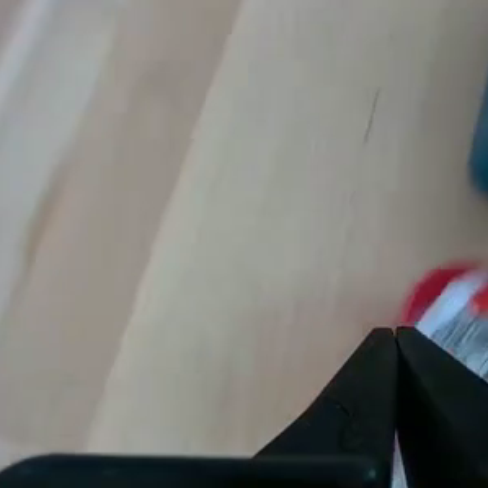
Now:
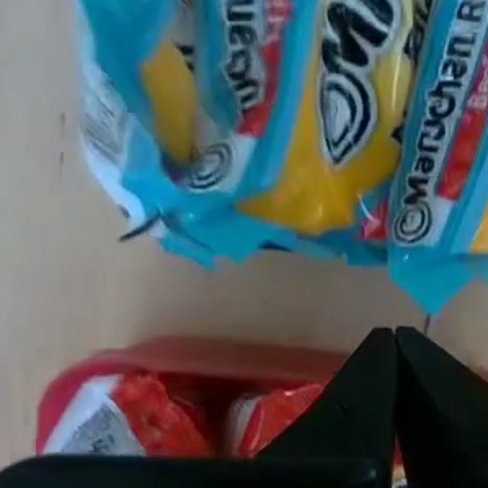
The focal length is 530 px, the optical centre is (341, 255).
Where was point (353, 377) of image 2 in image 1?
on the gripper
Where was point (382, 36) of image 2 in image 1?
out of view
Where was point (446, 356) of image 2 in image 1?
on the gripper
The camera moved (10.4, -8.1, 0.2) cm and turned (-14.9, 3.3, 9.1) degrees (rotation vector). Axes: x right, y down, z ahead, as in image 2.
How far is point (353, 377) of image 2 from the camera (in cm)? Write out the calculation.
In image 1: it moves with the camera, so can't triangulate
Depth ≈ 8.0 cm
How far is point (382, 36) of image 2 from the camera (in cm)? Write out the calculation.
In image 1: out of view, so can't triangulate
Depth ≈ 10.3 cm
